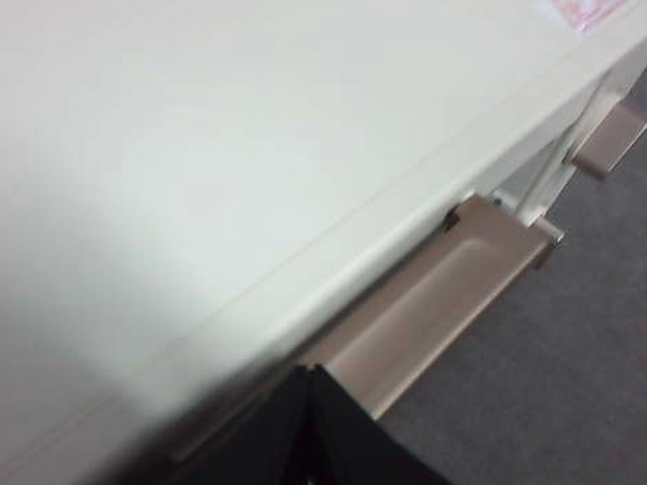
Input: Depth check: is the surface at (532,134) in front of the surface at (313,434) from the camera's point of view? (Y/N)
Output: N
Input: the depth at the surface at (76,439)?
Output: 0.114 meters
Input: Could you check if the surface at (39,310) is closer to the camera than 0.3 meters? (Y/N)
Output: Y
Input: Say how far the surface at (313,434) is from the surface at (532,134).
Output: 0.134 meters
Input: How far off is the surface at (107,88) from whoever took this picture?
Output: 0.174 meters
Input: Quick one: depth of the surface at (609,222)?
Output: 0.469 meters
